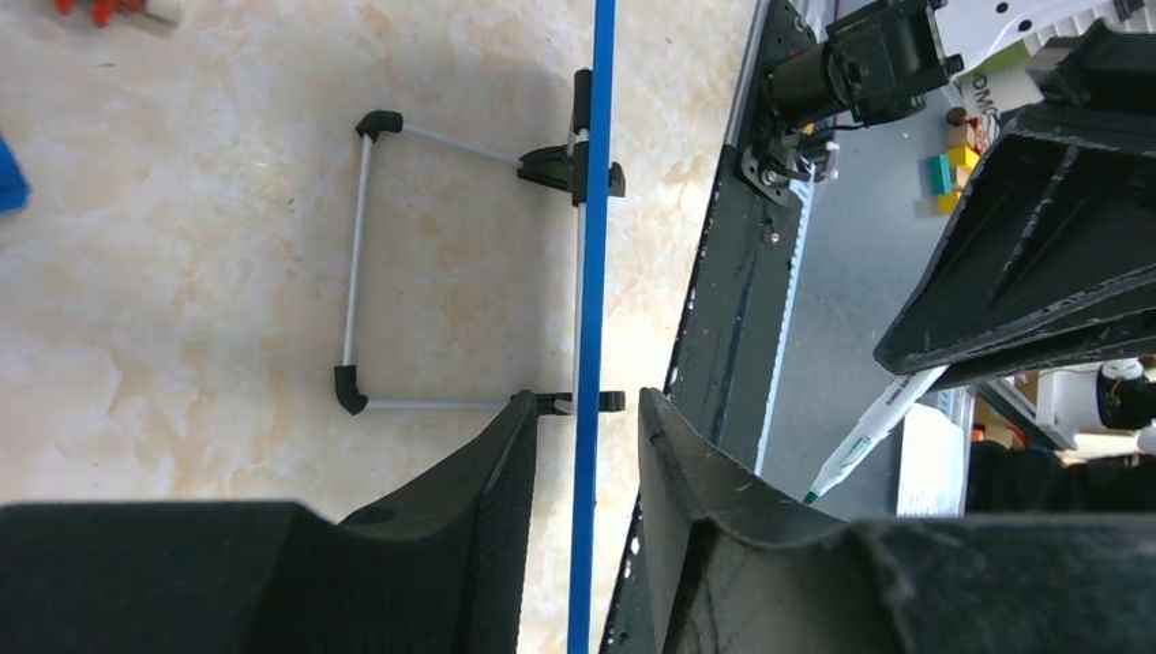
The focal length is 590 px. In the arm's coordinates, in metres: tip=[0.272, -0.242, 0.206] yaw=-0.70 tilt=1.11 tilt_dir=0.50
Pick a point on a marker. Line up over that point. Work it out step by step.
Marker: pixel (908, 387)
Spot straight below the gripper: (367, 397)
Error right in the image ~ 0.108 m
Error up in the image ~ 0.005 m
Image right, in the arm's axes = (cos(yaw), sin(yaw)) = (cos(-0.70), sin(-0.70)) = (0.765, -0.644)
Image up, in the arm's axes = (-sin(yaw), cos(yaw)) = (0.644, 0.765)
Move = error right * image right + error up * image up = 0.108 * (0.765, -0.644) + 0.005 * (0.644, 0.765) = (0.086, -0.066) m
New position = tip + move = (0.272, -0.242) + (0.086, -0.066) = (0.358, -0.308) m
Distance to move = sqrt(0.086**2 + (-0.066)**2) = 0.108 m
Lined up to begin with (within 0.02 m)? 0.108 >= 0.02, so no
